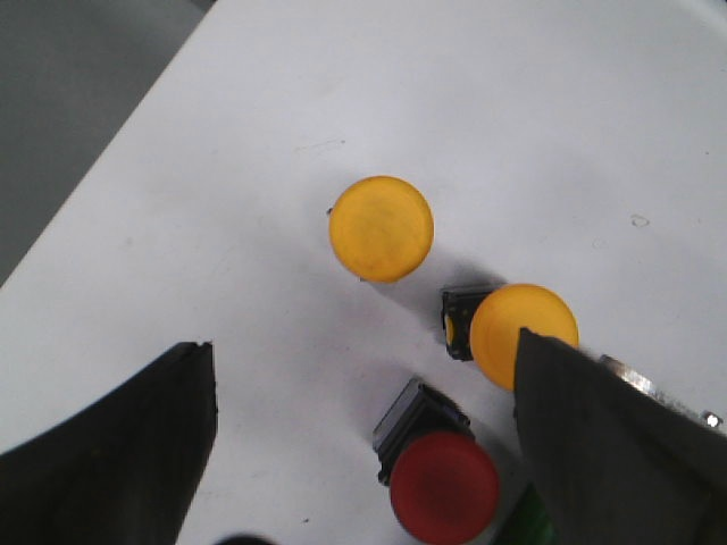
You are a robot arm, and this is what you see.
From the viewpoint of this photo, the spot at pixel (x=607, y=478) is 3 inches away.
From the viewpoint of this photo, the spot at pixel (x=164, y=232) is 11 inches away.
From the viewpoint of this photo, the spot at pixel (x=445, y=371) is 11 inches away.
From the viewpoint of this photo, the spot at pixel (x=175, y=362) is 4 inches away.
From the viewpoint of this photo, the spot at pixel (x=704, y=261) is 11 inches away.
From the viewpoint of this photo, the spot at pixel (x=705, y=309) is 11 inches away.
